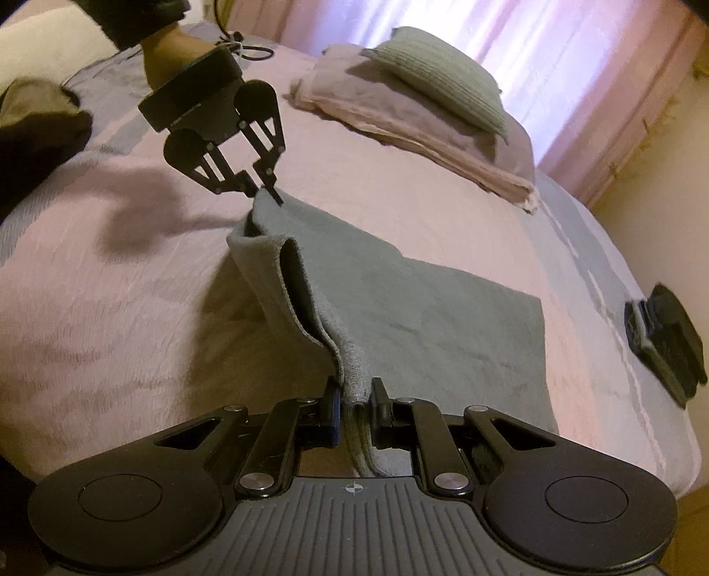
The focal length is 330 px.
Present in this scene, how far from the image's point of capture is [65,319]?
0.21 metres

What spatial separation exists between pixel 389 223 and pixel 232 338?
30.5 centimetres

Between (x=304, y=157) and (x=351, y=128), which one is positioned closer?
(x=304, y=157)

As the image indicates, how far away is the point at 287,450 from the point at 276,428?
0.01 meters

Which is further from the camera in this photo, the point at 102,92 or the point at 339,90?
the point at 339,90

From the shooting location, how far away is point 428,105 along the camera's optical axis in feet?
2.42

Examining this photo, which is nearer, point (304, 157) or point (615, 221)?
point (304, 157)

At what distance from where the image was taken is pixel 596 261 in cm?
84.8

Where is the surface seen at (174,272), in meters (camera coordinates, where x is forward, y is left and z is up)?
(0.292, 0.166, 0.034)

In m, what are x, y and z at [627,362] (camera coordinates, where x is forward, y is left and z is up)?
(0.519, -0.601, -0.118)

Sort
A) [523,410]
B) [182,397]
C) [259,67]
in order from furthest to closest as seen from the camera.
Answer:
[259,67] > [523,410] > [182,397]

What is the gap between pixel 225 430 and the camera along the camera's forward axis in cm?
7.4

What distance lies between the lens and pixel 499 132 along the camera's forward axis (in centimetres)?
75.5

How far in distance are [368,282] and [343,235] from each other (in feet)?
0.25

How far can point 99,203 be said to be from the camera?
1.020 ft

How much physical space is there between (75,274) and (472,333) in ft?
1.44

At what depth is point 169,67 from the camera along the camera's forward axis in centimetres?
20.0

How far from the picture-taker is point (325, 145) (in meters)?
0.60

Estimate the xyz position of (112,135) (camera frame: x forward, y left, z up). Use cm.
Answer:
(40.3, 39.3, 29.0)

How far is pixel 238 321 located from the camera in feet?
0.93

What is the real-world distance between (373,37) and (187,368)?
2.12m

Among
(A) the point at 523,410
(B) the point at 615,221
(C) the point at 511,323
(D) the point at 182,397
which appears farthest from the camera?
(B) the point at 615,221

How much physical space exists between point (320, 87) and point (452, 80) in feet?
1.12
